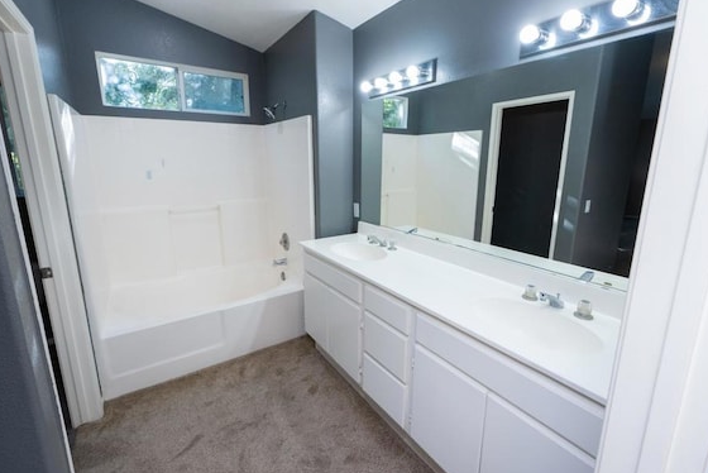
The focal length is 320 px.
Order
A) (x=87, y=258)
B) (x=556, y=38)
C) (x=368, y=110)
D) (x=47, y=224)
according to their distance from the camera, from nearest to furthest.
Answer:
1. (x=556, y=38)
2. (x=47, y=224)
3. (x=87, y=258)
4. (x=368, y=110)

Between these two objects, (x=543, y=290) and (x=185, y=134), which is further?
(x=185, y=134)

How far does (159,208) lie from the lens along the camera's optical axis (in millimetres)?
2860

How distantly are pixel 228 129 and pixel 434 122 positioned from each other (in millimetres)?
2012

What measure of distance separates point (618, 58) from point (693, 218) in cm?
129

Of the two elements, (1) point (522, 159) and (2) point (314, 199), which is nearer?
(1) point (522, 159)

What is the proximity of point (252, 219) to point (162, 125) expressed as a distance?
44.5 inches

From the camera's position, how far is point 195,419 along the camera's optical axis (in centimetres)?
187

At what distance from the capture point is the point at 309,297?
2431 millimetres

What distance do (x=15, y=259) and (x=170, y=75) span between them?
2.49 meters

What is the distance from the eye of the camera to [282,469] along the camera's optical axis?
158cm

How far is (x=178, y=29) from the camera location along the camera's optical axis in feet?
8.76

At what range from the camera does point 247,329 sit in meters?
2.43

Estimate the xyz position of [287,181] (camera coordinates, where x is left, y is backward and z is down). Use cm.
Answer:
(59, -291, -50)

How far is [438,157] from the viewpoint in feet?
6.52

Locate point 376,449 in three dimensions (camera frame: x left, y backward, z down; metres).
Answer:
(-0.12, -1.67, 1.09)

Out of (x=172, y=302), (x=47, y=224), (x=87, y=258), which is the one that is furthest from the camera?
(x=172, y=302)

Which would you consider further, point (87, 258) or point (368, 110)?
point (368, 110)

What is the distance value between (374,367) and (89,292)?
1.65m

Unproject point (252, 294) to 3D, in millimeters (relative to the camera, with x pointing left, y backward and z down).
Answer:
(1023, -3282, 576)

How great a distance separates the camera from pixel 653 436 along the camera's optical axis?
41cm

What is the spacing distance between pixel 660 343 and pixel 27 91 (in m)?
2.28

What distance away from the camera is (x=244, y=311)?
2392 millimetres
